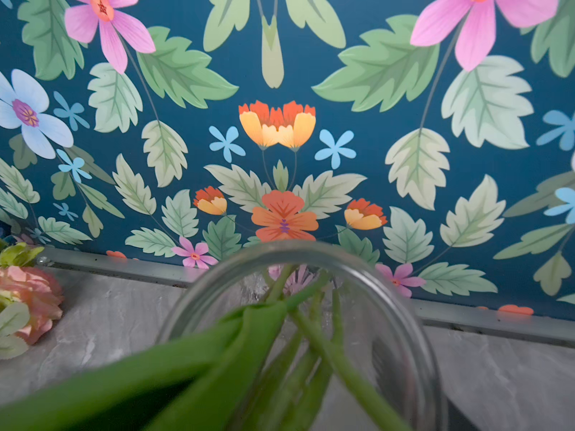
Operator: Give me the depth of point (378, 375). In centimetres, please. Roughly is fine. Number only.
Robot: 10
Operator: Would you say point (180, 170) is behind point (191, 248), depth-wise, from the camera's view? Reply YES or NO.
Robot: NO
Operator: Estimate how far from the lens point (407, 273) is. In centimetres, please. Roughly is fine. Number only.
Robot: 26
